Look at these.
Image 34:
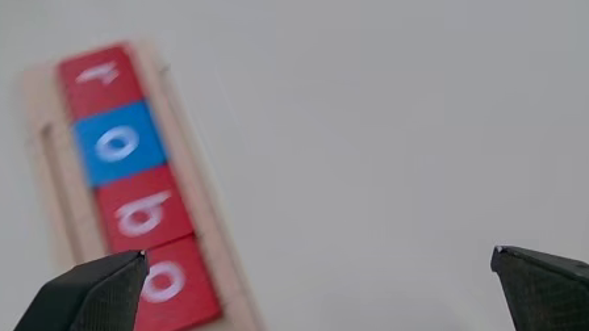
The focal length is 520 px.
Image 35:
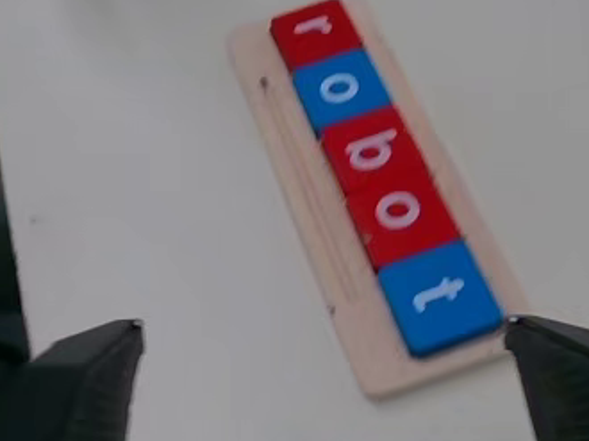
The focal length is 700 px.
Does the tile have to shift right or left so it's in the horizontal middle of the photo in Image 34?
right

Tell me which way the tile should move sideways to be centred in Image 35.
left

